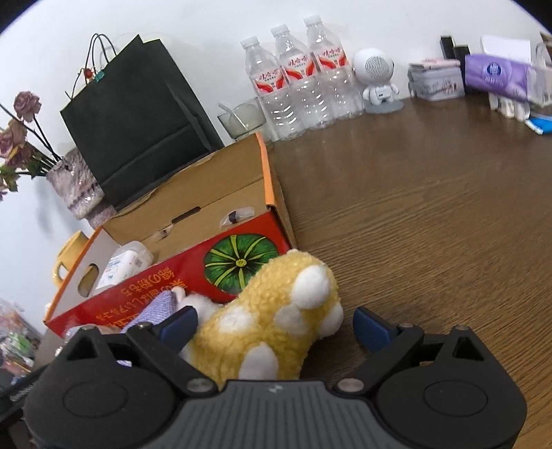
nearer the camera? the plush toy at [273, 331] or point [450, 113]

Of the two, the plush toy at [273, 331] and point [450, 113], the one nearest the camera is the plush toy at [273, 331].

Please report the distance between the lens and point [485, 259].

Point [485, 259] lies at roughly 0.141 metres from the camera.

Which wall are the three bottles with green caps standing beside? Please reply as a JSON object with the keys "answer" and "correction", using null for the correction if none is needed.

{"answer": "The three bottles stand beside the white wall at the back of the table.", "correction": "The bottle caps are white, not green."}

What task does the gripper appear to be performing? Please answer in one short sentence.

The gripper appears to be picking up or setting down a plush toy.

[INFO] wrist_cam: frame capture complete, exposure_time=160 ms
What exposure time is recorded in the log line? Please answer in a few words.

160 ms

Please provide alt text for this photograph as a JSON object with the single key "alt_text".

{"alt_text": "A black gripper in front of a yellow-and-white plush toy beside an open red cardboard box on a dark wooden table, with bottles and other items along a white wall."}

